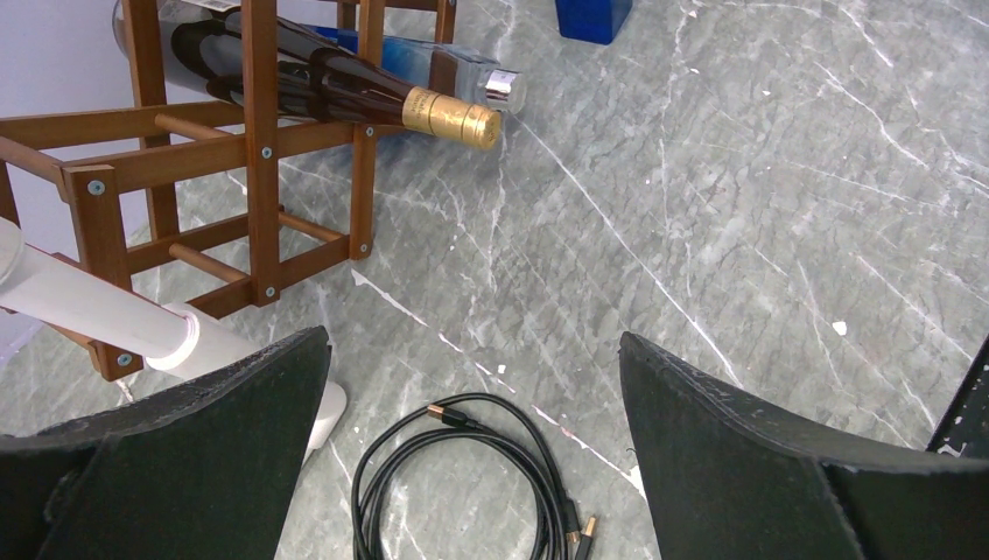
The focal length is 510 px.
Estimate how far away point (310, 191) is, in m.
0.524
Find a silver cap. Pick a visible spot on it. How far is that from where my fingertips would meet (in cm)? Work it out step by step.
Where the fingertips would meet: pixel (472, 342), depth ≈ 14.9 cm
Silver cap: pixel (506, 82), depth ≈ 40.7 cm
Ahead = object depth - fingertip depth = 40.7 - 14.9 = 25.8 cm
Right of the fingertips ≈ 1.7 cm
Down from the fingertips ≈ -18.0 cm
Straight-line distance = √(ahead² + right² + down²) = √(25.8² + 1.7² + (-18.0)²) = 31.5 cm
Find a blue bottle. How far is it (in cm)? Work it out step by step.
Pixel: (595, 22)
Edges: (558, 22), (623, 22)
Apparent size = 623 - 558 = 65 px
Real size ≈ 6.5 cm
Distance from the camera = focal length · real size / apparent size = 510 · 6.5 / 65 = 51.0 cm
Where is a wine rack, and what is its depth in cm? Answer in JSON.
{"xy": [91, 180], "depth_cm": 24.9}
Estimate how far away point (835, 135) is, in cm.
40.8
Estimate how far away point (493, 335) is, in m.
0.411
